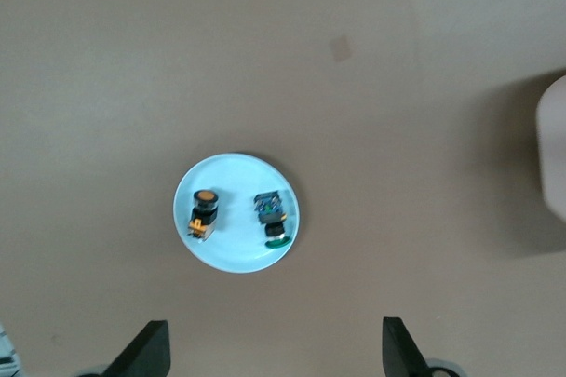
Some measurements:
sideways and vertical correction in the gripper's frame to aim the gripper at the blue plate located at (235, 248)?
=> 9.1 cm left; 6.2 cm down
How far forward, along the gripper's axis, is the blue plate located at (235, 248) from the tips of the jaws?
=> 38.6 cm
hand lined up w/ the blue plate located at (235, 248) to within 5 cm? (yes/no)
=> no
